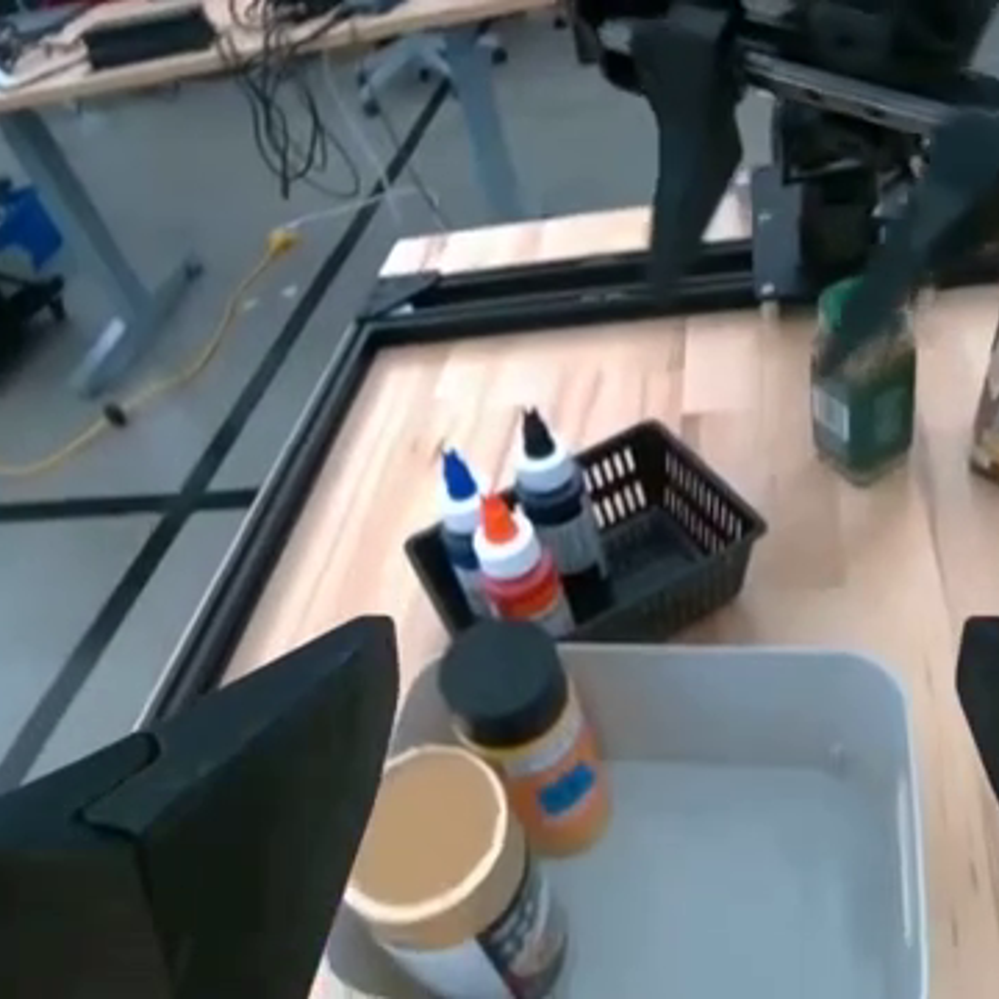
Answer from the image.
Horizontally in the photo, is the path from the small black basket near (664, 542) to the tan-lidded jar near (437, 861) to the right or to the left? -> left
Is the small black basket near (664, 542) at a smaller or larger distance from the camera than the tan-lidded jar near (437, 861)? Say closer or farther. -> farther
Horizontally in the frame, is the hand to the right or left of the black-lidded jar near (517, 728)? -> right
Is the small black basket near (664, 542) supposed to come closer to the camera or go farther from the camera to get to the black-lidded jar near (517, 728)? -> closer
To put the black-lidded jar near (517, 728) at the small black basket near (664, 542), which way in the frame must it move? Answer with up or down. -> up
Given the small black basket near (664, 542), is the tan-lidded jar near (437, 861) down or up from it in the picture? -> down
